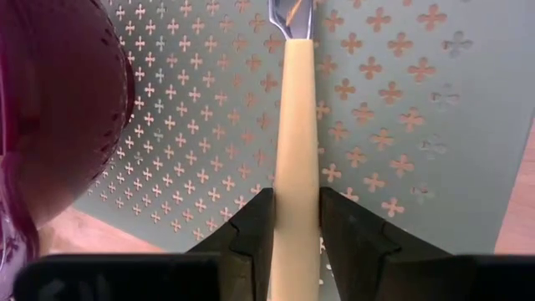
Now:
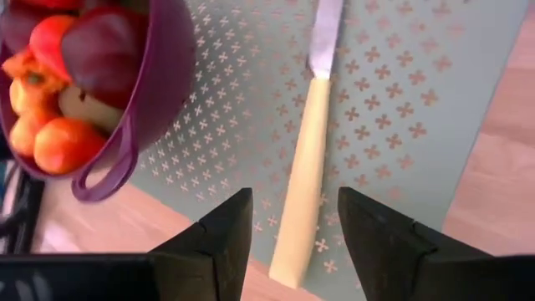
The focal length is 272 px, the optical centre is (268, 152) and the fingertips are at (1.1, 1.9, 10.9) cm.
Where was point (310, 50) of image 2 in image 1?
[272, 7]
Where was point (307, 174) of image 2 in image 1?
[298, 174]
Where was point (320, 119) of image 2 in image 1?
[305, 97]
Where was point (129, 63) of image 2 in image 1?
out of view
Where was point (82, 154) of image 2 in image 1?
out of view
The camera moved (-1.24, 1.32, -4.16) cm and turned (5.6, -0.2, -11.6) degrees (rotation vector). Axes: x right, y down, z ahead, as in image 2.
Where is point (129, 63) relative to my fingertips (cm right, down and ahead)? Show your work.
Same point in image 1: out of view, so can't triangulate
Estimated depth ~ 11.8 cm
Right of the camera = (x - centre x) * depth / focal length = (129 - 268) * 11.8 / 272 = -6.0 cm
Down from the camera = (y - centre y) * depth / focal length = (63 - 152) * 11.8 / 272 = -3.9 cm
From the fingertips = (right, down, depth) - fingertips = (-6.0, -3.9, 11.8) - (1.1, 1.9, 10.9) = (-7.1, -5.8, 0.9) cm
Is that point where the fingertips would close? no
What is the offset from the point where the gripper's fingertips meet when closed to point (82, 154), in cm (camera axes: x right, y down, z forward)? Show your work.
Same point in image 1: out of view, so can't triangulate
Estimated depth ~ 14.1 cm
Right of the camera ~ -9.8 cm
Down from the camera ~ 0.1 cm
From the fingertips = (right, down, depth) - fingertips = (-9.8, 0.1, 14.1) - (1.1, 1.9, 10.9) = (-10.9, -1.8, 3.2) cm
Is that point where the fingertips would close? no
